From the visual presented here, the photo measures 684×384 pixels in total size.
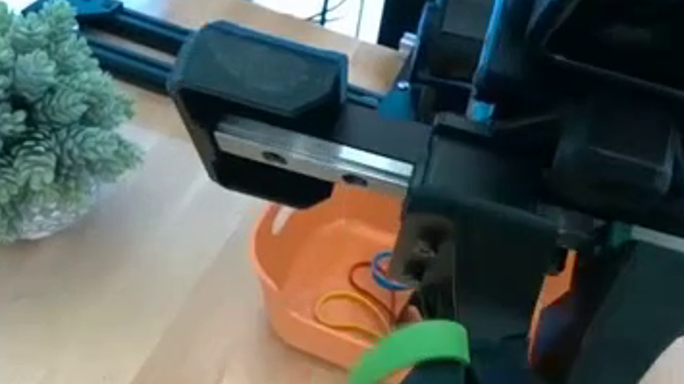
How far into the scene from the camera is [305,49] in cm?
13.7

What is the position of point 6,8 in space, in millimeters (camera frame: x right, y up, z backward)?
(-185, 100, -370)

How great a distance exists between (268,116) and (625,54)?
7.1 cm

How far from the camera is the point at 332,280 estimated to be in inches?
16.95

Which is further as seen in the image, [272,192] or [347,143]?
[272,192]

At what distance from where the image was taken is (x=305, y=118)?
136 millimetres

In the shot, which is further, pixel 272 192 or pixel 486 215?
pixel 272 192

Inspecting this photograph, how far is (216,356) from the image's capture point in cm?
38.1

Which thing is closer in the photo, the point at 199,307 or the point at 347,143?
the point at 347,143

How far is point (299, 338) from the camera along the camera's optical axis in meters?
0.372

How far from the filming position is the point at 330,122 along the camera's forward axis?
0.490ft

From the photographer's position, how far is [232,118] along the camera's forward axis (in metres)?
0.144

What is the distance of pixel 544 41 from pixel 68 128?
308 mm

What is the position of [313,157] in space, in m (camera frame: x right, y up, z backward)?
(-0.006, 0.008, -0.146)

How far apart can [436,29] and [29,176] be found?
0.837 feet

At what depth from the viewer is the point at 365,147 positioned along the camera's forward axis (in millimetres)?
149

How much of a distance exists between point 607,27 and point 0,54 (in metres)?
0.329

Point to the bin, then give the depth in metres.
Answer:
[330,282], 0.429 metres

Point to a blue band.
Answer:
(384, 280)
